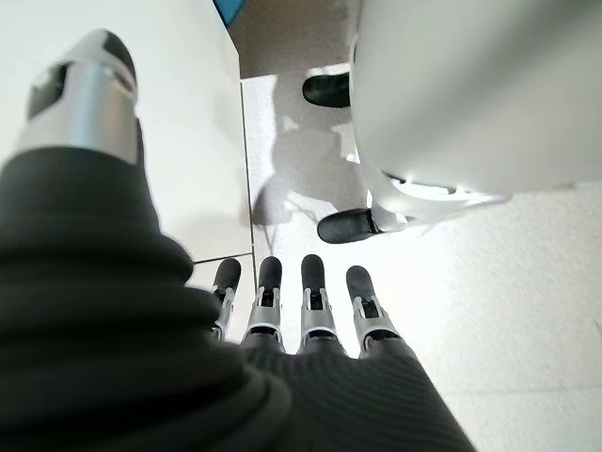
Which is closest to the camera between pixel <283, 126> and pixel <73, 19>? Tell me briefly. Pretty sure it's pixel <73, 19>.
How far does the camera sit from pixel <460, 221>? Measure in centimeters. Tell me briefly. The camera is 60.0 cm from pixel <460, 221>.
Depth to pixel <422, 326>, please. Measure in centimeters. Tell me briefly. 56.9 cm.
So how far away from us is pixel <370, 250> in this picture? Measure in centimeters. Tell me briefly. Close to 59.6 cm.
